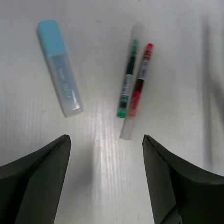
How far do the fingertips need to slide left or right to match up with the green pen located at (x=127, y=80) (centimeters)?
2.3 cm to the right
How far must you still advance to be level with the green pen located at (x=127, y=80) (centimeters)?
About 11.8 cm
